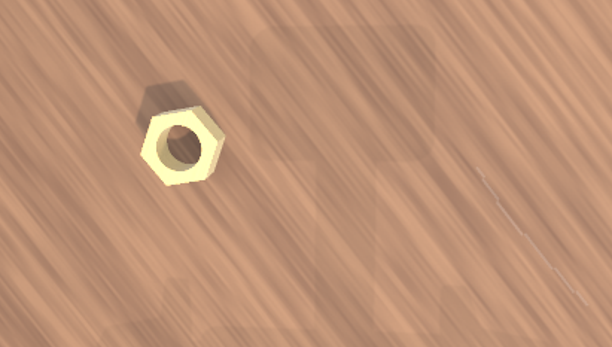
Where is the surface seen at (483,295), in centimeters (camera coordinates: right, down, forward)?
(4.9, 3.3, 23.0)

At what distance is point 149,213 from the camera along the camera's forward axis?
237 mm

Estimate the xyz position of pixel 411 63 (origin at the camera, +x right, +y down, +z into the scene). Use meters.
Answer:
(0.028, -0.030, 0.218)

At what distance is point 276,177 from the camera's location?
23.0cm

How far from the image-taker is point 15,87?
234 millimetres

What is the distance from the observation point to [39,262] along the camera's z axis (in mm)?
245

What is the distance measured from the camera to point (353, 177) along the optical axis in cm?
22.7

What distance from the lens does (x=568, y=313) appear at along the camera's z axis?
0.228 m

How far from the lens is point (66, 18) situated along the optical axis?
22.8cm

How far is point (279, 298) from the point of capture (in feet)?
0.779

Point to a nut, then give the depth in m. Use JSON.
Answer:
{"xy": [167, 160], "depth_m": 0.227}
